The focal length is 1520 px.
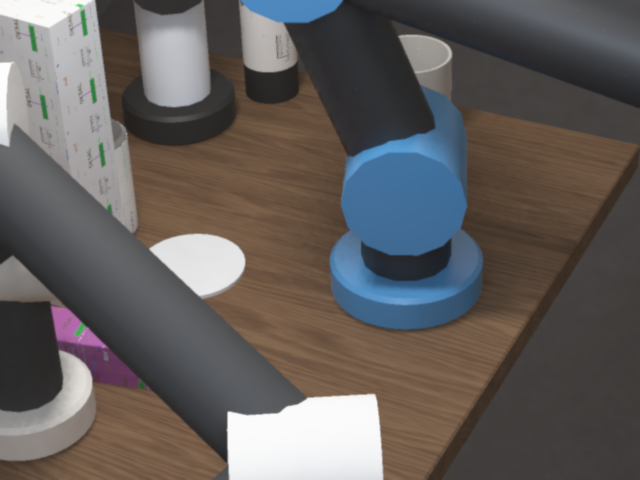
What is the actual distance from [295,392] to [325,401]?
0.79 inches

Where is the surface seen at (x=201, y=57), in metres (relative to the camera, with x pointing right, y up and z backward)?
(-0.124, 0.192, -1.595)

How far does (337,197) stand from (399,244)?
9.12 inches

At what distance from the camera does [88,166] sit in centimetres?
129.4

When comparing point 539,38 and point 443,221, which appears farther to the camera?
point 443,221

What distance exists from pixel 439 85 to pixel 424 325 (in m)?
0.320

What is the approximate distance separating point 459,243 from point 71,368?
0.371m

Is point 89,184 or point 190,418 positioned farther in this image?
point 89,184

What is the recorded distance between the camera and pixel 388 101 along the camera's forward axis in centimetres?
124.1

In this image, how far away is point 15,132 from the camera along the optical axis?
998mm

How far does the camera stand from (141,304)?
94.3 centimetres

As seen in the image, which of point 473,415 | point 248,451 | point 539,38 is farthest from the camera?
point 473,415

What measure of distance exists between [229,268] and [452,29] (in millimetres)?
378

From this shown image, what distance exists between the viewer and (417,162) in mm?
1247

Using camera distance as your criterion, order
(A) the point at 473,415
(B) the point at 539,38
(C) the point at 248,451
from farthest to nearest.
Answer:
1. (A) the point at 473,415
2. (B) the point at 539,38
3. (C) the point at 248,451

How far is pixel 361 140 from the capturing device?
1262 millimetres

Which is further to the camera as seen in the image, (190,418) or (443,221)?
(443,221)

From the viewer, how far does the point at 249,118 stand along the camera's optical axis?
1652 mm

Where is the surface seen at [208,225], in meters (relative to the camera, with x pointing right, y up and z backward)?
(-0.109, 0.014, -1.484)

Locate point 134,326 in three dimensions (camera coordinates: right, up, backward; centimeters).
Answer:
(-11.5, -5.4, -94.2)

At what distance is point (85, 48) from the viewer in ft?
4.088

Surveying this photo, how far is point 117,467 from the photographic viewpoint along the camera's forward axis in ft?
3.958

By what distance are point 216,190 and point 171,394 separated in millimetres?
614
